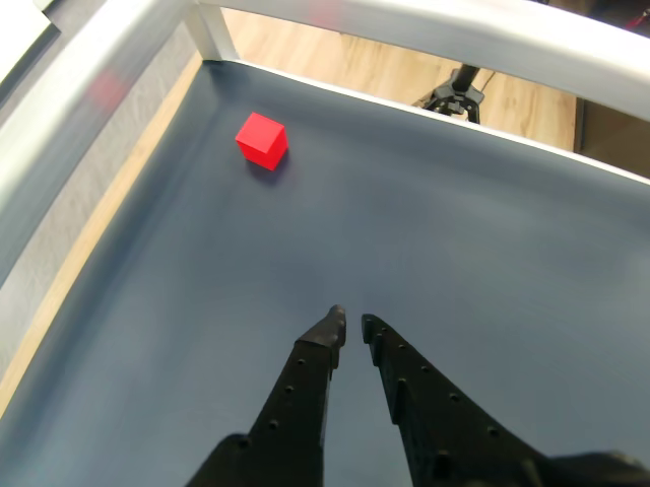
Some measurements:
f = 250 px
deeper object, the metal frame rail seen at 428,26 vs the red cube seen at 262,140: the red cube
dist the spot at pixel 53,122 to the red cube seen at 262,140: 12.6 cm
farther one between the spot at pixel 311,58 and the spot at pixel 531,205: the spot at pixel 311,58
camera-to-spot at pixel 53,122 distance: 14.3 cm
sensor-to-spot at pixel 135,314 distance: 20.1 cm
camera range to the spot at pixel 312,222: 21.4 cm
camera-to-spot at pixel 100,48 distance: 15.4 cm
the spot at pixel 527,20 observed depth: 14.4 cm
